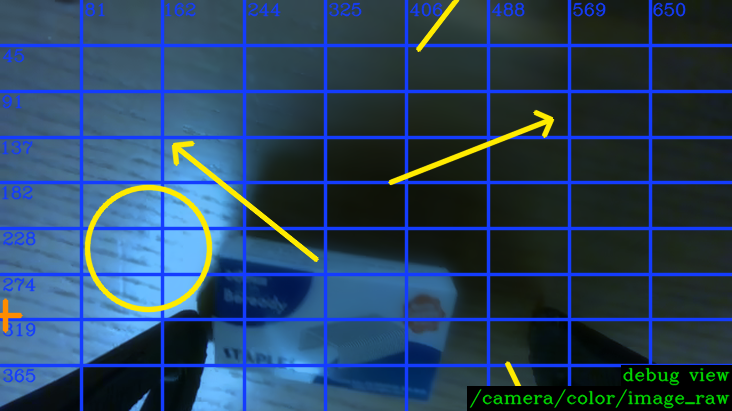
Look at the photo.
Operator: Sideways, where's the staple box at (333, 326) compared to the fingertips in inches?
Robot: Left by 0.2 inches.
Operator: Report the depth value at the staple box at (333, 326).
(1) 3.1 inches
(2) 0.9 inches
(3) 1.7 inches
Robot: (1) 3.1 inches
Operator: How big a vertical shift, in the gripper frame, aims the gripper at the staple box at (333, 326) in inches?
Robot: Up by 0.6 inches.
